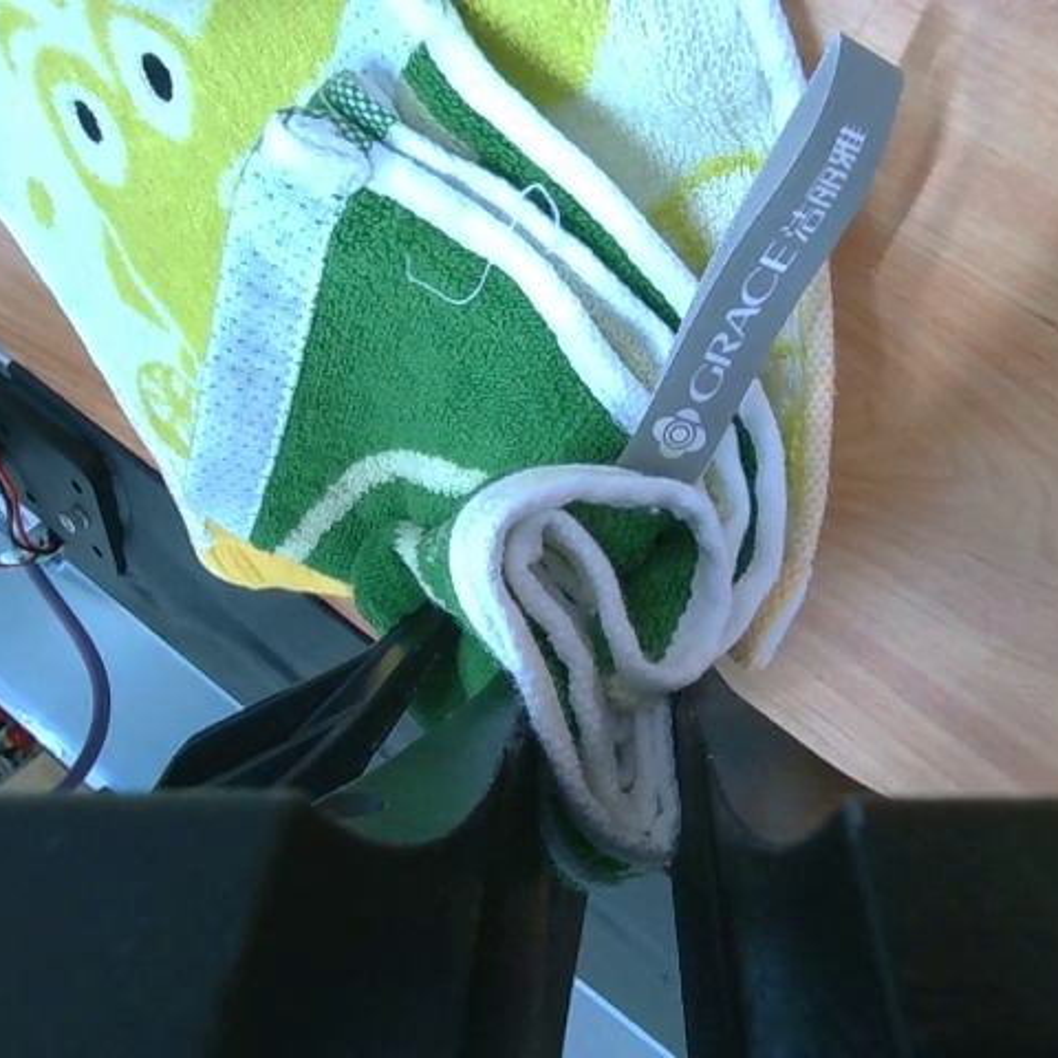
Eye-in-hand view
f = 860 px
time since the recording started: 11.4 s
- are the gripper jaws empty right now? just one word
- no
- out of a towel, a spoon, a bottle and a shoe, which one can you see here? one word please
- towel
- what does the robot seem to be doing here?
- it seems to be gripping and moving or folding a piece of fabric on a wooden surface.
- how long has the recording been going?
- it's been going for 11.4 seconds.
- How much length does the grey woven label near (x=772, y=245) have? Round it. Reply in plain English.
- around 6 centimetres
